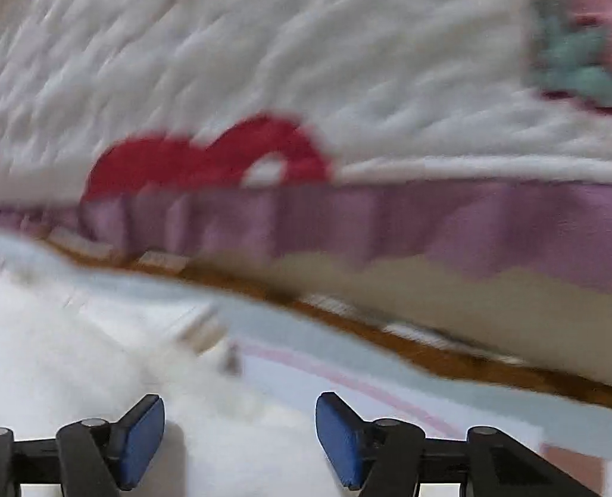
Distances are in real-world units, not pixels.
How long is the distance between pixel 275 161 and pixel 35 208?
24.3cm

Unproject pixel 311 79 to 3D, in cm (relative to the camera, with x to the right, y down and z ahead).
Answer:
(0.4, -7.8, 19.5)

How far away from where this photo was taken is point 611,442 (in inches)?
7.42

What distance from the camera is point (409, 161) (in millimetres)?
197

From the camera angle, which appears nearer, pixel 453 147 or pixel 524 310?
pixel 453 147

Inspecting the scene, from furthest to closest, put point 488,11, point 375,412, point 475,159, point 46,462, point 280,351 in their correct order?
point 280,351 > point 375,412 > point 475,159 > point 488,11 > point 46,462

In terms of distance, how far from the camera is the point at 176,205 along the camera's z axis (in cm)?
26.8

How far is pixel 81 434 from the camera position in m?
0.08

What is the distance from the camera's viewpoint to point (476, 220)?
19.6 centimetres

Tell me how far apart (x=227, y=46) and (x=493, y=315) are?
19.4 cm

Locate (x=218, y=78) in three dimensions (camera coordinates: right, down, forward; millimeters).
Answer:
(-41, -87, 211)

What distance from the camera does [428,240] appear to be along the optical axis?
0.21 meters

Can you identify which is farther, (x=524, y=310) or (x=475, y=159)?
(x=524, y=310)

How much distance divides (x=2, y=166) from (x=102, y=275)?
0.484 feet

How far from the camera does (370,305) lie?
25.6 cm

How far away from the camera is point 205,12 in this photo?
7.60 inches

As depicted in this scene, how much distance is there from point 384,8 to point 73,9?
7.13 inches

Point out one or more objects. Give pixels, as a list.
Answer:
- pink strawberry [602, 34]
